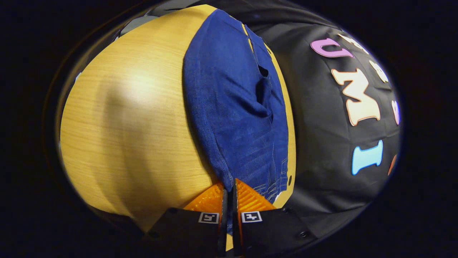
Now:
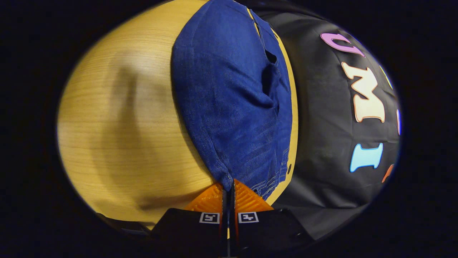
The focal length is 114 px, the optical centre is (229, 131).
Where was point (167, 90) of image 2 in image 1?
[179, 92]
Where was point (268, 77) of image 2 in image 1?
[261, 88]
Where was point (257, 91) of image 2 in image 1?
[252, 100]
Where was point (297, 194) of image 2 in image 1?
[302, 204]
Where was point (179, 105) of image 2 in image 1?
[188, 105]
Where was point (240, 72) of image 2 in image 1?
[238, 85]
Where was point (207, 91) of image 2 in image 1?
[211, 98]
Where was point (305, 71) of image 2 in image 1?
[297, 85]
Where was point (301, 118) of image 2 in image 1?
[297, 131]
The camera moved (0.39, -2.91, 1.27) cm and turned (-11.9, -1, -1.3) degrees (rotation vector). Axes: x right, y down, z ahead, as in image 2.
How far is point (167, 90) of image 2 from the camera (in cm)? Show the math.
Same point in image 1: (179, 92)
Lens distortion: too large to triangulate
Depth by eye: about 8.7 cm
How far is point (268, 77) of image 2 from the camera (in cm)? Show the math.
Same point in image 1: (261, 88)
Lens distortion: too large to triangulate
Depth by eye: about 21.8 cm
